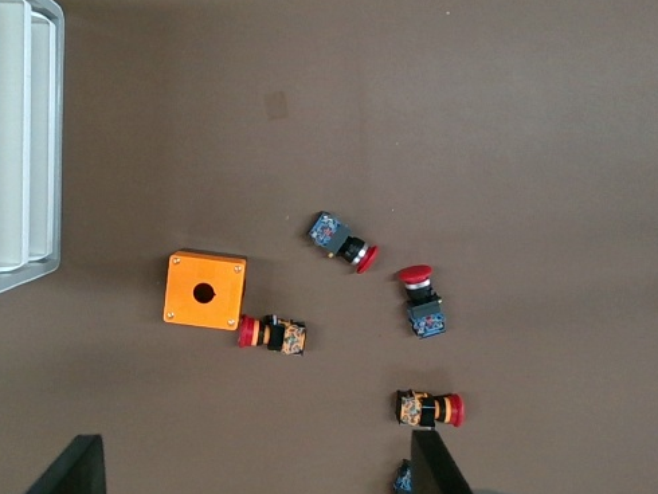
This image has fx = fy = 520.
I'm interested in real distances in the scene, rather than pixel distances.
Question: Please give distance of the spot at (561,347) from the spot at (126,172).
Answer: ~553 mm

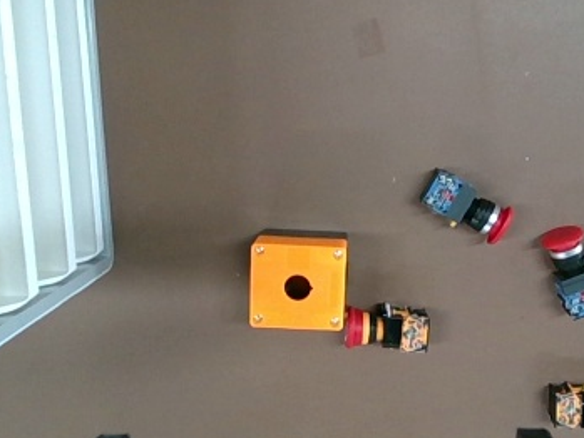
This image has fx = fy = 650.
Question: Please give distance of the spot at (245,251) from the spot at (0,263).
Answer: ~212 mm

